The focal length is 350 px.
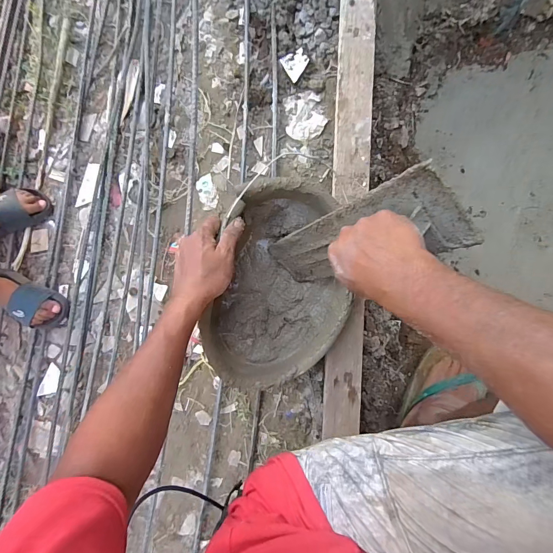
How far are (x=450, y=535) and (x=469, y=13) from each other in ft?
3.042

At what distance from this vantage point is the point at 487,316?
0.261m

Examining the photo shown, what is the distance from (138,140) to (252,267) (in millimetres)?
507

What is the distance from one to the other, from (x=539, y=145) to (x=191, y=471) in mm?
1037

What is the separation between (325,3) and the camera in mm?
752

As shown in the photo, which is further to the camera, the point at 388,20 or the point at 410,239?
the point at 388,20

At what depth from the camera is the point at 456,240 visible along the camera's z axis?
388mm

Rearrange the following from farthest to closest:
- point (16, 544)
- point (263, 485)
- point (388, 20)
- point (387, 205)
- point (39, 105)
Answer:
point (39, 105), point (388, 20), point (263, 485), point (387, 205), point (16, 544)

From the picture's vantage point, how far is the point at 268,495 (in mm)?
420

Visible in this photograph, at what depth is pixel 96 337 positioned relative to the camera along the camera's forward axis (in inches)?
31.74

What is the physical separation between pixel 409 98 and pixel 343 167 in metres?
0.350

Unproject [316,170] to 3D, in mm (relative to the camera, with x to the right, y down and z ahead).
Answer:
(88, -232, 756)

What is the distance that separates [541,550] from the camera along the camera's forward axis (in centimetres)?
26.2

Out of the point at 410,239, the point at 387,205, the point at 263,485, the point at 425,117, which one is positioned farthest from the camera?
the point at 425,117

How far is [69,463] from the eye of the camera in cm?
33.7

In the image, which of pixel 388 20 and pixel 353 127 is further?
pixel 388 20

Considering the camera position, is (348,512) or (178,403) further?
(178,403)

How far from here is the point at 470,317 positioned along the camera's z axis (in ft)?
0.876

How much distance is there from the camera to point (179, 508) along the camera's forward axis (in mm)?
744

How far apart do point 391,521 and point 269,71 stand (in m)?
0.839

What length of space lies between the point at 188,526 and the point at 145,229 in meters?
0.653

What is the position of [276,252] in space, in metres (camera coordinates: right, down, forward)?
(0.000, -0.040, 0.559)

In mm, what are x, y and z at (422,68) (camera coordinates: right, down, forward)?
(341, -486, 805)
